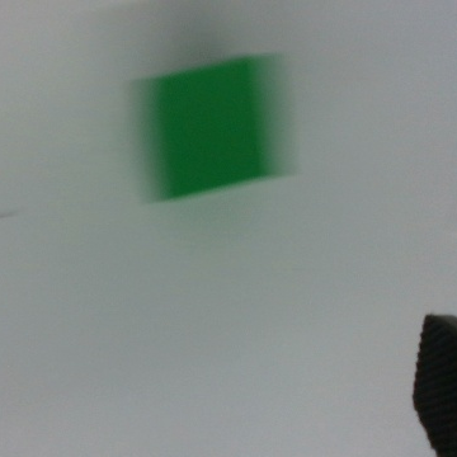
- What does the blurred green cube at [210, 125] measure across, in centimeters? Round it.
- Just about 5cm.
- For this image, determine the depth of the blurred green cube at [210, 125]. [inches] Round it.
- That's 9in.
